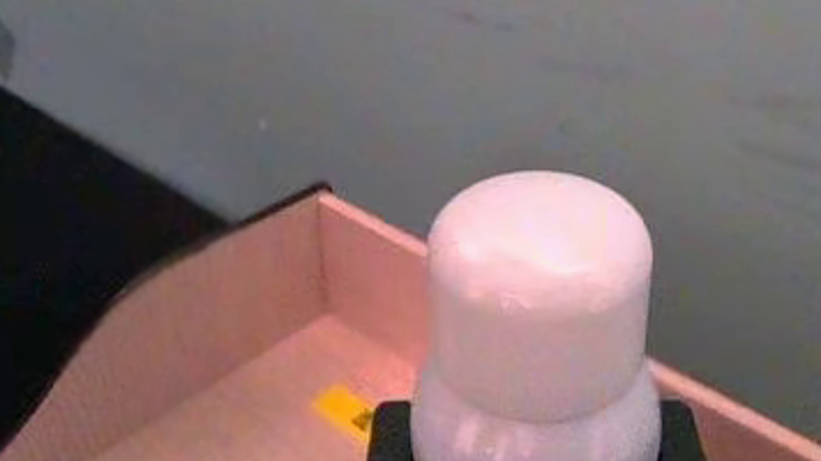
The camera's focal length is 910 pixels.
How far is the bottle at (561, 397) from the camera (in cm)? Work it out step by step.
Real size ≈ 3.8 cm
Edge pixels: (412, 403), (657, 394)
Apparent size = √((657 − 412)² + (403 − 394)²) = 245 px
Depth = focal length × real size ÷ apparent size = 910 × 3.8 ÷ 245 = 14.1 cm
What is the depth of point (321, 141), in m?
0.48
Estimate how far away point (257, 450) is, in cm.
29.5
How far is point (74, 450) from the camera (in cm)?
28.4
